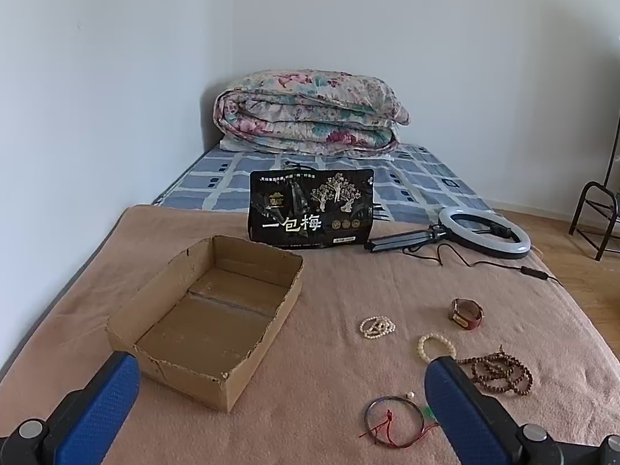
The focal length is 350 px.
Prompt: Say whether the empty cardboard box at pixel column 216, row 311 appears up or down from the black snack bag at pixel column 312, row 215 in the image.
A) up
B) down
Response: B

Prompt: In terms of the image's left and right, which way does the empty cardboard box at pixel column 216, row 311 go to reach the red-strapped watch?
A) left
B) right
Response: B

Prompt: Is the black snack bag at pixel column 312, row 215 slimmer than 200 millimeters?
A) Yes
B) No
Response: A

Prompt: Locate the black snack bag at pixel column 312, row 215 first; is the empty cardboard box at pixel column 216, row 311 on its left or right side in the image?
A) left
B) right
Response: A

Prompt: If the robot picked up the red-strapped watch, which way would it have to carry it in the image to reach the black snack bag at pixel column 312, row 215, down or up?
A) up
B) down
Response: A

